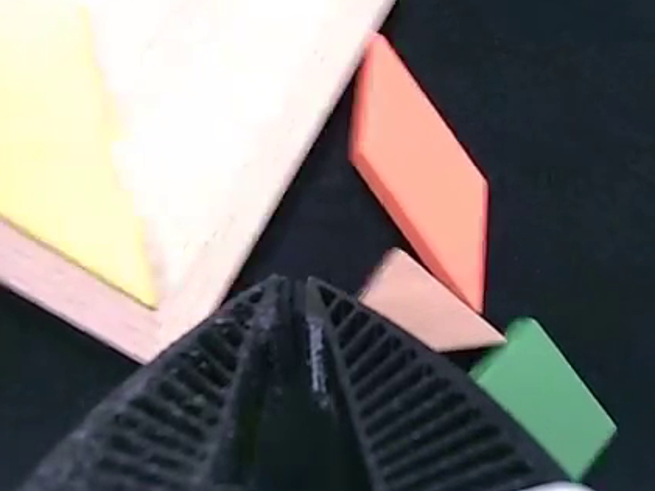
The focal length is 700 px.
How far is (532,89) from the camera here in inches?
7.97

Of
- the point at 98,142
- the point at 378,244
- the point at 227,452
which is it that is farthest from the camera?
the point at 378,244

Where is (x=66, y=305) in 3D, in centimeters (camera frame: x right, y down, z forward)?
(-5.3, 1.2, 14.6)

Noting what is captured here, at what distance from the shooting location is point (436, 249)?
6.79 inches

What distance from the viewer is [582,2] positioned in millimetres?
216

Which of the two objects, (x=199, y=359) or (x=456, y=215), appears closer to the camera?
(x=199, y=359)

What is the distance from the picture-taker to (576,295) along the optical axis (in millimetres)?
192

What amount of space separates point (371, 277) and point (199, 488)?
0.091 m

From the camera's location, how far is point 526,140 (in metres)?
0.198

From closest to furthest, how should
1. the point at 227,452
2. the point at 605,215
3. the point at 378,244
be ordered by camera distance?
the point at 227,452, the point at 378,244, the point at 605,215

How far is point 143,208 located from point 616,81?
147 millimetres

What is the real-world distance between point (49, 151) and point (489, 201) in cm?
11.0

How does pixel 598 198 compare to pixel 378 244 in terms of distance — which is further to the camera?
pixel 598 198

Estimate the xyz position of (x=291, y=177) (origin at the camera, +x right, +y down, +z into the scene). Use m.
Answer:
(-0.009, -0.017, 0.173)

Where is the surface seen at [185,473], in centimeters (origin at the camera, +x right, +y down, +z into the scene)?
(-1.8, 2.9, 9.2)

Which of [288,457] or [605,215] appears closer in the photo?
[288,457]

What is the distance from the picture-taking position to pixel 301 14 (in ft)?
0.592

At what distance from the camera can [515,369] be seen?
0.168 metres

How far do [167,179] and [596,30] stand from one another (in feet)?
0.465

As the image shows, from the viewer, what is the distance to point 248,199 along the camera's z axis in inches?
6.39

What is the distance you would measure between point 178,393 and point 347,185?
8.4 centimetres

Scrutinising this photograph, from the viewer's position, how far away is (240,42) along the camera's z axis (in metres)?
0.174

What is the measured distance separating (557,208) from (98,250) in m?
0.122
